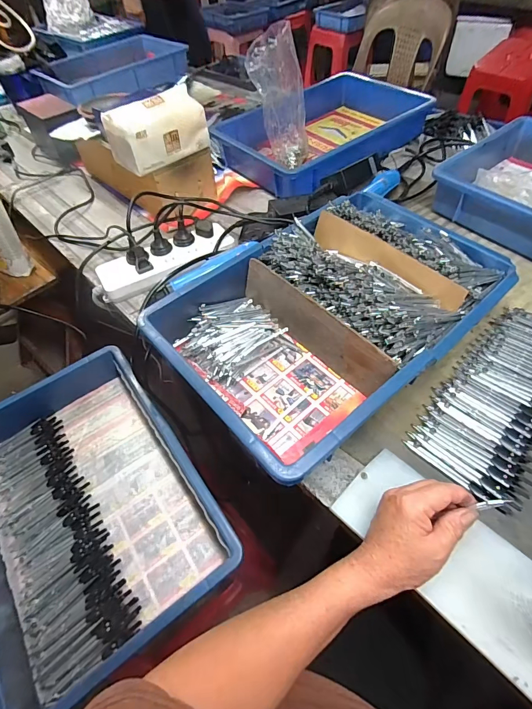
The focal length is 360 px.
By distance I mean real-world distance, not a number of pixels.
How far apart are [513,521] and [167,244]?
59.2 cm

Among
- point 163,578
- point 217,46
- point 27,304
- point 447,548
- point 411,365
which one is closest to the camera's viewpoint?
point 447,548

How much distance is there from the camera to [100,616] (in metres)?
0.433

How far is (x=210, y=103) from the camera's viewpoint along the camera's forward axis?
1.018 meters

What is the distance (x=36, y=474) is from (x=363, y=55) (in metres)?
1.641

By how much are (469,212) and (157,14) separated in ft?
5.398

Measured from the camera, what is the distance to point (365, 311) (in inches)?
17.57

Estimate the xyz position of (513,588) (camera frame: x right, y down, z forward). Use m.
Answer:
(0.217, 0.205, 0.317)

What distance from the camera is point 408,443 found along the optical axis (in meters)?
0.413

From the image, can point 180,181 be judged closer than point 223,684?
No

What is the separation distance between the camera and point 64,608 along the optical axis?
0.454 metres

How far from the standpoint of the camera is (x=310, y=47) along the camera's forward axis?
194.5 centimetres

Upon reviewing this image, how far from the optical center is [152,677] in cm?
27.1

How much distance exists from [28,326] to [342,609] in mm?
1253

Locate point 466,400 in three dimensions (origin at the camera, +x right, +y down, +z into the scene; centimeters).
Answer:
(24.0, 5.5, 43.3)

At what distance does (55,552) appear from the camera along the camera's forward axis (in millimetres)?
502

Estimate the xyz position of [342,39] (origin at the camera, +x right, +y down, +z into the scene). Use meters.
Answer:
(0.381, -1.575, 1.811)

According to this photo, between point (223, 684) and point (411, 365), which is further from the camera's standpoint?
point (411, 365)

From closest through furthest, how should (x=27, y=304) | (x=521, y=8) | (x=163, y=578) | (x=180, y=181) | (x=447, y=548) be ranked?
(x=447, y=548) → (x=163, y=578) → (x=180, y=181) → (x=27, y=304) → (x=521, y=8)

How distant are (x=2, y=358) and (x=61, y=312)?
700 mm

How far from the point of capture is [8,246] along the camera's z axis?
0.732m

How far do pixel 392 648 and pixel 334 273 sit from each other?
1.475 feet
